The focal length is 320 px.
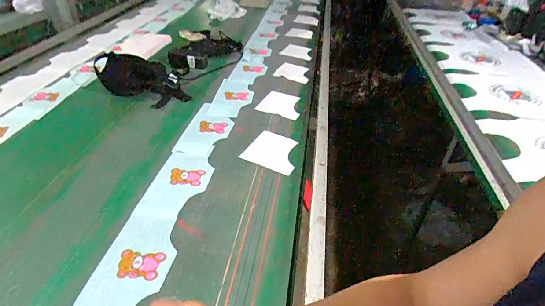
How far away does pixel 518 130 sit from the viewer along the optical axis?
1.05 metres

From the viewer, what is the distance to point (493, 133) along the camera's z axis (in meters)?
1.03

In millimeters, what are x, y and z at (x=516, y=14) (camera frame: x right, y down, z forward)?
(1359, -771, 1794)

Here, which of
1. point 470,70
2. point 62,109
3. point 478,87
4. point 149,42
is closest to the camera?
point 62,109

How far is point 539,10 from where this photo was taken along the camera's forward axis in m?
1.69

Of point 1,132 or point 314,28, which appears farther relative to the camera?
point 314,28

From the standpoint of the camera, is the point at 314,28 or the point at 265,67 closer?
the point at 265,67

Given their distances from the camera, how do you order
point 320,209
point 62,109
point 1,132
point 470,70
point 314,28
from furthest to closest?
point 314,28
point 470,70
point 62,109
point 1,132
point 320,209

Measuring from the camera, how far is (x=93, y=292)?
575mm

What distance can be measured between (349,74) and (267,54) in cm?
131.7

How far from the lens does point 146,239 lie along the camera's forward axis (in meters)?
0.66

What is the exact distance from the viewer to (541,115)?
43.63 inches

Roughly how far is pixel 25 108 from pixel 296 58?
97.8 centimetres

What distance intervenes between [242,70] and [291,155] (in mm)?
515

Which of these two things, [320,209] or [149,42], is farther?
[149,42]

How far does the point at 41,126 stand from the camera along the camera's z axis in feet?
3.14

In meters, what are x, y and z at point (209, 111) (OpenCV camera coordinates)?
(-0.199, -0.132, 1.021)

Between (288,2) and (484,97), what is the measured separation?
1.14 metres

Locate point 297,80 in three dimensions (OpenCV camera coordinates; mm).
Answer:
(98, -288, 1274)

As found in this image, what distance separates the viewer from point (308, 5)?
1.88 meters

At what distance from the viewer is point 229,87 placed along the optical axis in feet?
3.88

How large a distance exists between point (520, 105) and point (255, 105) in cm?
94.3

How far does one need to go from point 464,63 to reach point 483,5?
3.405ft
